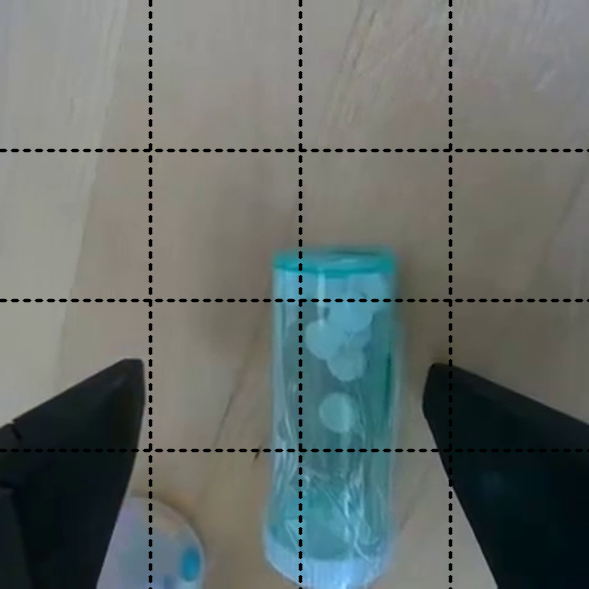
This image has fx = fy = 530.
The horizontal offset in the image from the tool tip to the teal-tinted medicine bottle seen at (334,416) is 0.7 centimeters right.
